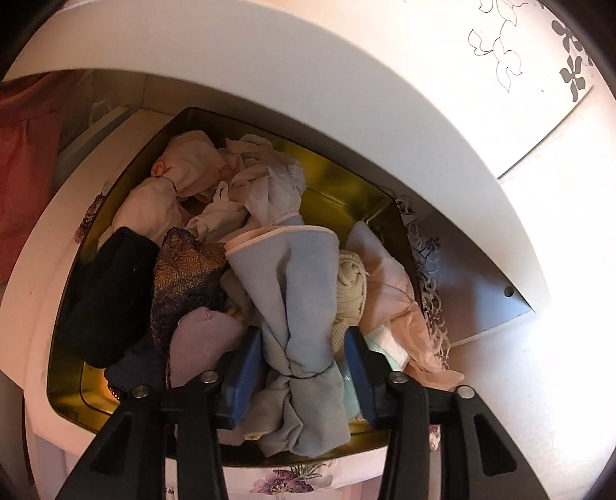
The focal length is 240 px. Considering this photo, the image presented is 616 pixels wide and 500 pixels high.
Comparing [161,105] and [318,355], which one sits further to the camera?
[161,105]

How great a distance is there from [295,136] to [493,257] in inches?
10.32

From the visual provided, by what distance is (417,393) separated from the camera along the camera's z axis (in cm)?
6.2

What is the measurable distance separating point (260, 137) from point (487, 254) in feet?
0.728

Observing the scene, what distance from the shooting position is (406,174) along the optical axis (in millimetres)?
72

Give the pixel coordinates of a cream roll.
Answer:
[350, 289]

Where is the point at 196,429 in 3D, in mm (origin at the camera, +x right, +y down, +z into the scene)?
(-30, 46, 49)

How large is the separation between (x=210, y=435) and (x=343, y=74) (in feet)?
0.333

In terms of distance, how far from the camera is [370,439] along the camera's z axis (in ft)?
0.432

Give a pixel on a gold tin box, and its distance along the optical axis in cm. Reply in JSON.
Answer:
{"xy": [339, 180], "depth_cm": 27.4}

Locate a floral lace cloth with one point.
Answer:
(427, 277)

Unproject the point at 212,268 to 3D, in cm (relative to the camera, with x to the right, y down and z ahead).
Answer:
(-4.4, 0.2, 11.0)

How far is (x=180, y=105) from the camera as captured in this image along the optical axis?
0.230 meters

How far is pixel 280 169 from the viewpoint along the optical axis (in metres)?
0.171

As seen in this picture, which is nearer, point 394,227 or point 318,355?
point 318,355

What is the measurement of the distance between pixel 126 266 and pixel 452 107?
360mm

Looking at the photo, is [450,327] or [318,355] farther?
[450,327]

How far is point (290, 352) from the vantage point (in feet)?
0.327

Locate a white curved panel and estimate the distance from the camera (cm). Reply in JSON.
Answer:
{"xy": [308, 96], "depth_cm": 5.2}

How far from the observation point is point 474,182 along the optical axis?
69 mm

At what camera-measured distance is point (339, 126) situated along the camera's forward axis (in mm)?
60
